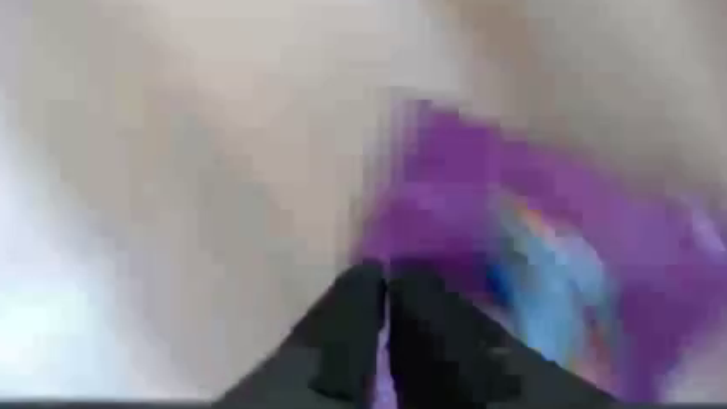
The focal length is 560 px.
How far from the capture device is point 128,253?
113mm

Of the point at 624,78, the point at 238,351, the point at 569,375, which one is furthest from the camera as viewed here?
the point at 238,351

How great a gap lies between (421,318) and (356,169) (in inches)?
1.18

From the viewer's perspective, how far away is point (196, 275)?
111mm

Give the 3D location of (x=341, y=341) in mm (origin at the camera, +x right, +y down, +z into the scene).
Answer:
(-3, 17, 70)

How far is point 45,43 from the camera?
0.348 feet

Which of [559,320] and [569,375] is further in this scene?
[559,320]

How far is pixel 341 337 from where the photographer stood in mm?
71

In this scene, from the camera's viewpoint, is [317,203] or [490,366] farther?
[317,203]

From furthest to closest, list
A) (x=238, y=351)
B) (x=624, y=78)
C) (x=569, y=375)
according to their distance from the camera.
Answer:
(x=238, y=351), (x=624, y=78), (x=569, y=375)

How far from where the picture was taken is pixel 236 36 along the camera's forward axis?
0.318 ft

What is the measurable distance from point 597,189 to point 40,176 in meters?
0.108

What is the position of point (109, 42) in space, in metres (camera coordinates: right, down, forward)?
(-0.049, -0.031, 0.103)

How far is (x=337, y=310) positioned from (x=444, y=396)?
19 millimetres

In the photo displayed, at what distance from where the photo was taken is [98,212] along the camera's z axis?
0.370 ft

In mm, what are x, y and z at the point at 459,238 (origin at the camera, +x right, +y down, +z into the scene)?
(16, 6, 94)

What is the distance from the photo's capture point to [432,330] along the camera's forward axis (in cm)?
7.6

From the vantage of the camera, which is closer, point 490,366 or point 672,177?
point 490,366

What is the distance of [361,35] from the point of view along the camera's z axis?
9.2cm

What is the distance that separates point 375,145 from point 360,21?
0.82 inches

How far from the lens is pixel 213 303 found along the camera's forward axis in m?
0.111

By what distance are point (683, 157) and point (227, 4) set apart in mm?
78
